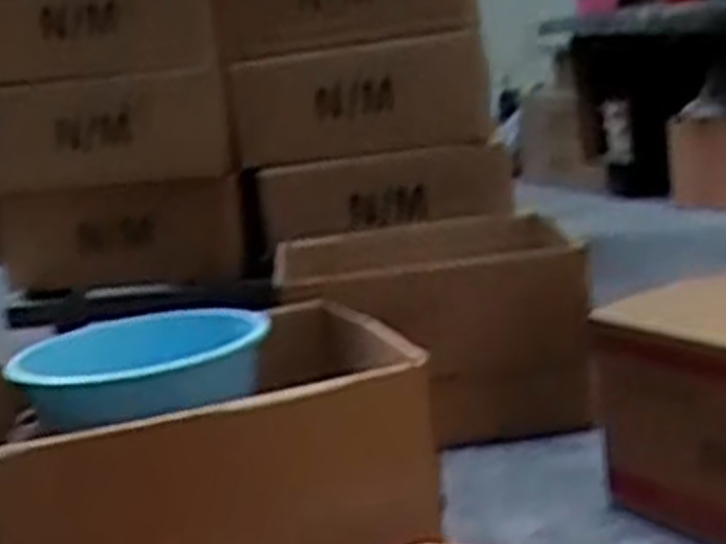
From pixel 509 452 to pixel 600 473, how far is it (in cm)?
21.8

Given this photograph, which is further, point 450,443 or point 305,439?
point 450,443

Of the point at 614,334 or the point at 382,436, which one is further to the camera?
the point at 614,334

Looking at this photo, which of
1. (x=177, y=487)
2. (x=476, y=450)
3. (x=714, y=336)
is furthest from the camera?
(x=476, y=450)

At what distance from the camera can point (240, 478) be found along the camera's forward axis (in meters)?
1.42

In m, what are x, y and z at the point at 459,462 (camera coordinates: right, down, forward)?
(0.179, 0.356, 2.064)

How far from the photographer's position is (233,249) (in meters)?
2.94

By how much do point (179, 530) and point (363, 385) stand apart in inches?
11.84

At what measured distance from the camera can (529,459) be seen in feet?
6.94

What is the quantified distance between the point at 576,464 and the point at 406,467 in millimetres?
630

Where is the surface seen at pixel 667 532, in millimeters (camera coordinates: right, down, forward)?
(467, 401, 1713)

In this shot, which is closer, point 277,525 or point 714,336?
point 277,525

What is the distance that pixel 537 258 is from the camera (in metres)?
2.10

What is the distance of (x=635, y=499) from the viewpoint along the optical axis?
6.207 feet

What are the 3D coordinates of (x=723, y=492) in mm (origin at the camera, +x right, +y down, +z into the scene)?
(509, 312, 1580)

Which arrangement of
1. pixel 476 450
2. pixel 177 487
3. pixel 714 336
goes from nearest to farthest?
pixel 177 487 → pixel 714 336 → pixel 476 450

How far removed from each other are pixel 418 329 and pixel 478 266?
0.26 meters

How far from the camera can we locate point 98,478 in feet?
4.45

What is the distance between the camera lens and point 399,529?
1.51 meters

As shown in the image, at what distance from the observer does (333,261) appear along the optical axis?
8.978 feet

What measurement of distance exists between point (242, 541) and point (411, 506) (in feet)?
0.80

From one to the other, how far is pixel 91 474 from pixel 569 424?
108.8cm

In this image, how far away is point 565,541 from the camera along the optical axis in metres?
1.87
